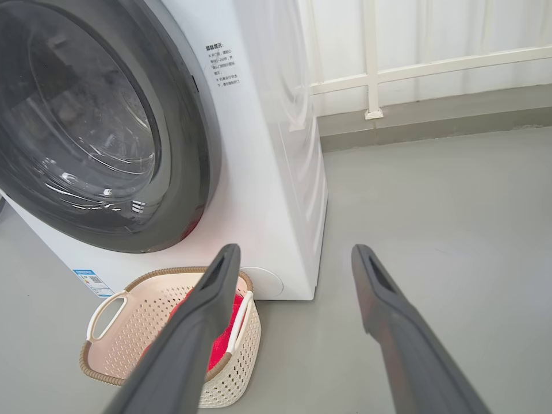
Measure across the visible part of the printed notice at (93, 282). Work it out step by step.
True size ≈ 10.0 cm
Edges: (81, 270), (108, 296)
Apparent size = sqrt((108 - 81)^2 + (296 - 270)^2) = 37 px
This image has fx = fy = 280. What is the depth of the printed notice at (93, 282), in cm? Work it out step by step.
Distance = focal length * true size / apparent size = 280 * 10.0 / 37 = 75.7 cm
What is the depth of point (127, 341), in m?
0.564
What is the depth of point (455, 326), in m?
0.515
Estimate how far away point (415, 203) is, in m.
0.841
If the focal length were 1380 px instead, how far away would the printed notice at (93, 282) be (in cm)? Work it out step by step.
Distance = focal length * true size / apparent size = 1380 * 10.0 / 37 = 373.0 cm
